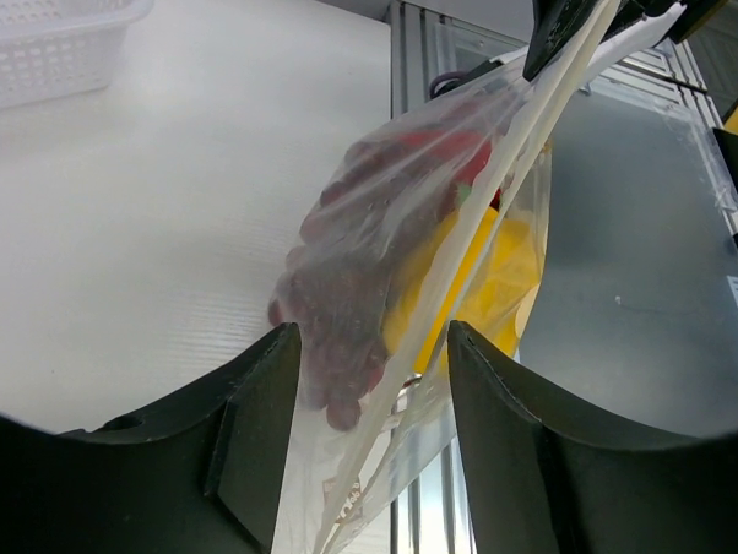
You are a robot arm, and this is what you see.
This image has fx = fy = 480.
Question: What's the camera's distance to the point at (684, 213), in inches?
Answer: 25.7 in or so.

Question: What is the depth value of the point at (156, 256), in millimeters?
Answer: That's 388 mm.

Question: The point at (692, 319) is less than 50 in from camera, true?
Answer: Yes

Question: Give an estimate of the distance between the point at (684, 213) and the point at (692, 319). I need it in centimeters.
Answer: I get 16.9 cm.

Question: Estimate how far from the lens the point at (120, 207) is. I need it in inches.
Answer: 15.5 in.

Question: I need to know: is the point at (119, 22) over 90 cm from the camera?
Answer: No

